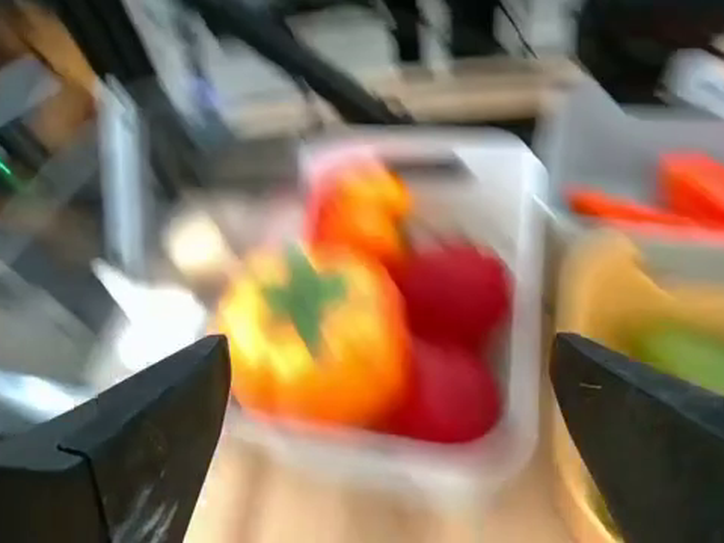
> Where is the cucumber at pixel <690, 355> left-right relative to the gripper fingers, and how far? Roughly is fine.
Right by 15 cm
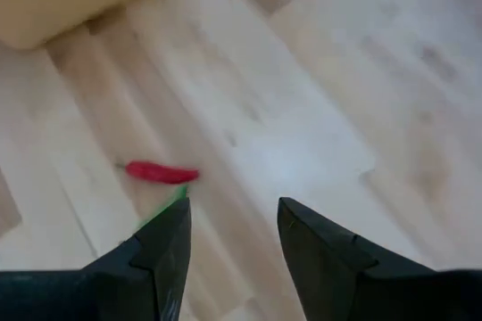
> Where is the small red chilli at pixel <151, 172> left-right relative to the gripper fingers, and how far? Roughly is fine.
Left by 6 cm
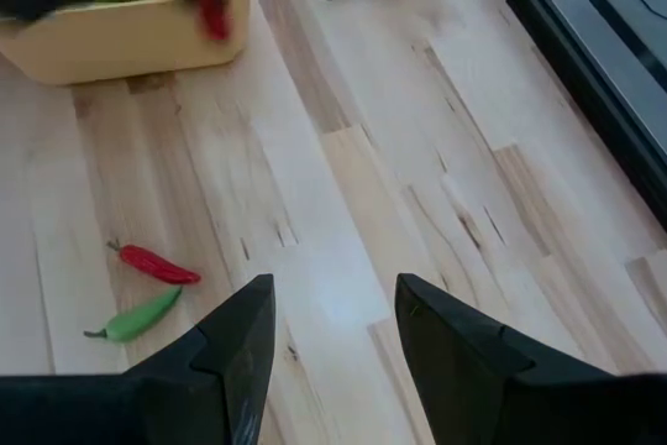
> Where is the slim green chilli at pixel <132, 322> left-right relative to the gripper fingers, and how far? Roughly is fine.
Left by 12 cm
